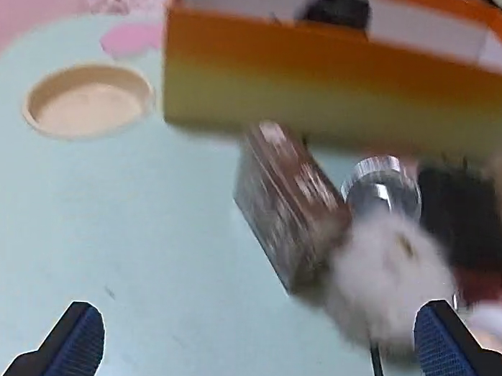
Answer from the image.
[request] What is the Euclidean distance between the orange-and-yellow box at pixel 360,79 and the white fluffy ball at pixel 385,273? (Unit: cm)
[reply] 10.2 centimetres.
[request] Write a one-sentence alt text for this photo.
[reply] A blurry view from a gripper over a pale tabletop, with a brown block-shaped item and a fluffy white object in front of a colourful box.
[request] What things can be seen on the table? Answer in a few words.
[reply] Shallow beige dish, orange-and-yellow box, brown block-shaped item, fluffy white object, shiny clear-and-silver item, dark items
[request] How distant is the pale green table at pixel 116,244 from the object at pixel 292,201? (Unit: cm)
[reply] 7.4 centimetres.
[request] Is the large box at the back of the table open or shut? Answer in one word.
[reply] Open
